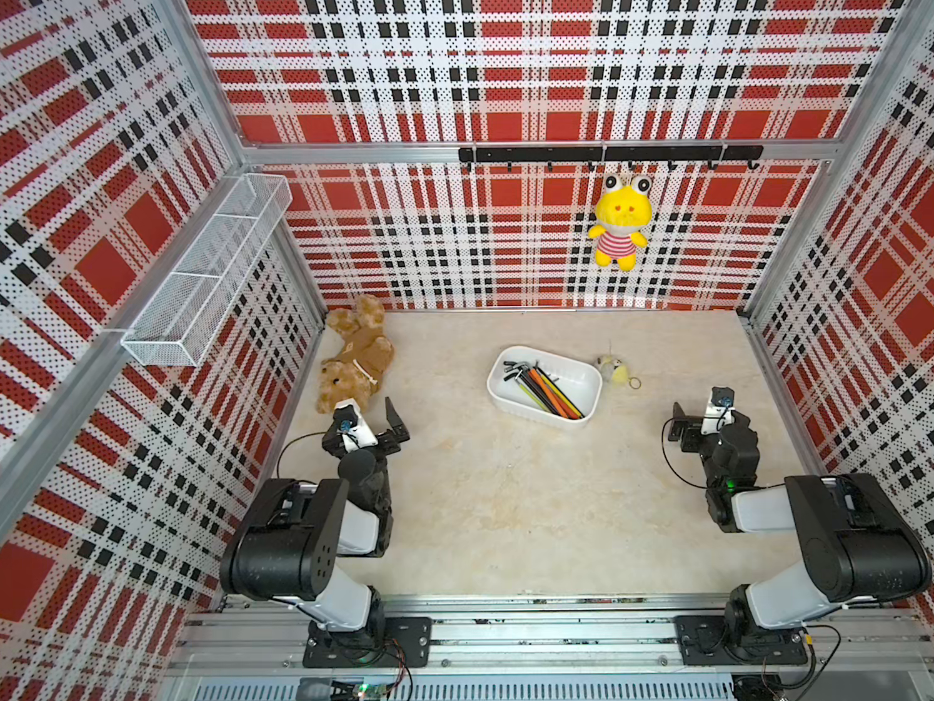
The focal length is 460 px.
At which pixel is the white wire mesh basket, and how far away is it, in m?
(175, 329), 0.695 m
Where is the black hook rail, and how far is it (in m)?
(590, 154), 0.905 m
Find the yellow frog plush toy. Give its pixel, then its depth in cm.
(622, 208), 93.0 cm
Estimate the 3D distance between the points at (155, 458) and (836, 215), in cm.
133.7
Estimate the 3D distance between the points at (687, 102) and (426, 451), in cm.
86.2
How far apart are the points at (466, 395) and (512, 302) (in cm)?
34.2
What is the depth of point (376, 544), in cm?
68.9
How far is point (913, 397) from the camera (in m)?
0.78
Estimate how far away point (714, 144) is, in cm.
90.8
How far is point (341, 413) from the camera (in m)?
0.75
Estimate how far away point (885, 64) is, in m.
0.79
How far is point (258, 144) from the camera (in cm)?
90.2
